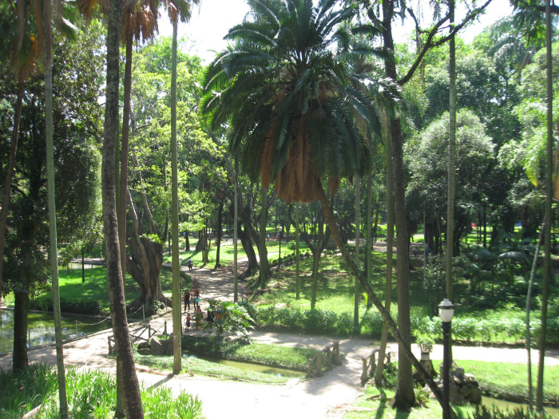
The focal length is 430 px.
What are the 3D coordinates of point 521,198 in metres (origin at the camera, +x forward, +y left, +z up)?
(24.70, -13.94, 0.64)

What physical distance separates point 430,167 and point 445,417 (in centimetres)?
2121

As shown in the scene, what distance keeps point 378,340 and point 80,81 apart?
49.8 ft

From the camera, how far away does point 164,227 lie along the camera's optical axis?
2412cm

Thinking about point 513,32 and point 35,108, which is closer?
point 35,108

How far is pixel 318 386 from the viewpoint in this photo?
12.9 meters

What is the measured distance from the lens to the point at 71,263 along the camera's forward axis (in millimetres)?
47312

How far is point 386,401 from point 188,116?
1786cm

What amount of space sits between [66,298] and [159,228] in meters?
8.95

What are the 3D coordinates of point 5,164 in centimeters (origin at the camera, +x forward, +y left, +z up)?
(1213, 773, 126)

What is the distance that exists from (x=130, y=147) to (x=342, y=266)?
23.6m

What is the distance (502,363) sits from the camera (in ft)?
48.1

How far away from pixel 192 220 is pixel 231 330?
30.8 ft

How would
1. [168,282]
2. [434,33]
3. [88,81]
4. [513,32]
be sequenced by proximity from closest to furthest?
[434,33] → [88,81] → [513,32] → [168,282]

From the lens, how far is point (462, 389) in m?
11.4

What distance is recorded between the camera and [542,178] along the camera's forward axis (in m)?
20.0

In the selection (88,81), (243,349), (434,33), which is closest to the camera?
(434,33)

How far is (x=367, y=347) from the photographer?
17578 millimetres

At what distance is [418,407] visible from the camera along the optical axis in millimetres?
10906

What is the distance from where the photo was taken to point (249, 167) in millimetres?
11312

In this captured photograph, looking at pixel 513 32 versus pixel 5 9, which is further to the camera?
pixel 513 32

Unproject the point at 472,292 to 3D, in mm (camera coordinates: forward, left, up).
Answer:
(24922, -11189, -4818)
